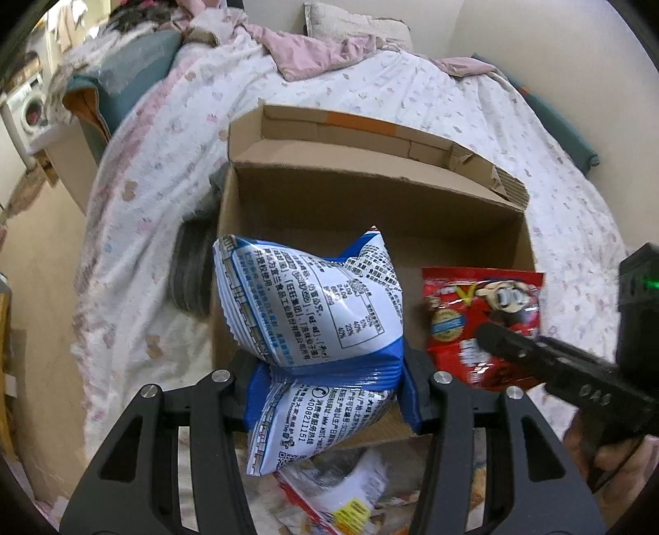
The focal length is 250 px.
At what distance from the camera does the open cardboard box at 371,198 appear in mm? 199 mm
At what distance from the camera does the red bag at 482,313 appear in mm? 156 mm
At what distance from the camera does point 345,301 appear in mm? 80 mm
